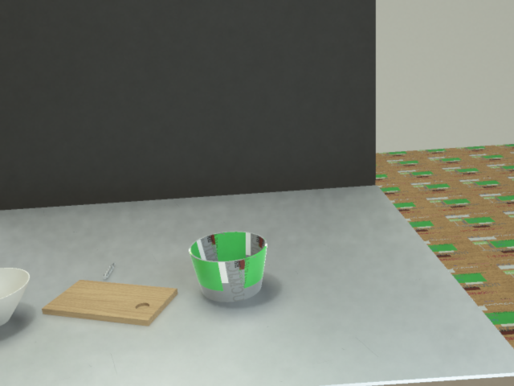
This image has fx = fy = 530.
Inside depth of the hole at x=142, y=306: 0.4 centimeters
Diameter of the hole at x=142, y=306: 1.8 centimeters
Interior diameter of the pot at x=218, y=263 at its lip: 9.9 centimeters
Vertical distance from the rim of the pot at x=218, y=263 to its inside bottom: 5.7 centimeters
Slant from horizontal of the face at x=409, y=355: 0°
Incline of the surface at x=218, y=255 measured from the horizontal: 79°
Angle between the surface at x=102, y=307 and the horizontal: 0°
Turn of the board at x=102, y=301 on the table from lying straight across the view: 17°
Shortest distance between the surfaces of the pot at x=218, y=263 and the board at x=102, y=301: 3.0 centimeters
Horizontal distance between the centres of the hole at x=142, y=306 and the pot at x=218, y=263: 12.2 centimeters
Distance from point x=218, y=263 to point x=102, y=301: 16.4 centimeters
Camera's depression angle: 17°
